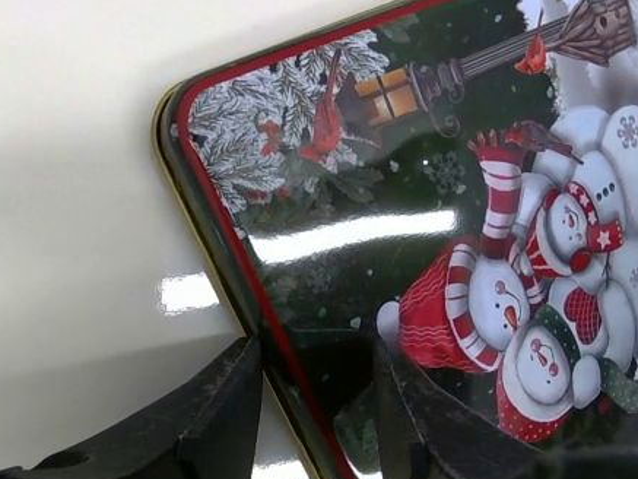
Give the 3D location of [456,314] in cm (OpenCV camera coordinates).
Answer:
(3.7, 2.0, 15.3)

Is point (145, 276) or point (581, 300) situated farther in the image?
point (581, 300)

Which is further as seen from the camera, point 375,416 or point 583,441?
point 583,441

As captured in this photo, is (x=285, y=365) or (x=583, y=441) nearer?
(x=285, y=365)

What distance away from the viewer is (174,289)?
0.140 metres

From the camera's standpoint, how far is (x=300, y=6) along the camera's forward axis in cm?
15.6

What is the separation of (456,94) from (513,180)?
1.16 inches

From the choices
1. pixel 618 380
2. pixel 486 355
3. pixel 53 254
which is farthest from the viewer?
pixel 618 380

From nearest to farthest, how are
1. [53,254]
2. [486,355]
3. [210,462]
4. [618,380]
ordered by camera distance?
[210,462]
[53,254]
[486,355]
[618,380]

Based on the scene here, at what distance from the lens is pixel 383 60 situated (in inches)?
5.75

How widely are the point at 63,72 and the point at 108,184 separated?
0.026m

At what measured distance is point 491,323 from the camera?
0.158 m

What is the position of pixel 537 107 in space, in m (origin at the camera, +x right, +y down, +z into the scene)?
(0.064, -0.038, 0.166)

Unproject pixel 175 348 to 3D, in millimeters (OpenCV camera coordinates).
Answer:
(-35, 27, 139)

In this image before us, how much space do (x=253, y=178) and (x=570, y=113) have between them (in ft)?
0.333

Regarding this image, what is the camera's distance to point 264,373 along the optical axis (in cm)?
14.5

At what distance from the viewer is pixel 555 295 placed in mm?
169

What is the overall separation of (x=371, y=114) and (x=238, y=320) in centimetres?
6.1

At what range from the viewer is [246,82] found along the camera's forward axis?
132 mm

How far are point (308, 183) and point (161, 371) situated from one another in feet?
0.189

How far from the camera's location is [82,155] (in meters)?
0.131

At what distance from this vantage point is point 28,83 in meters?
0.127

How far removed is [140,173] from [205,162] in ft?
0.063
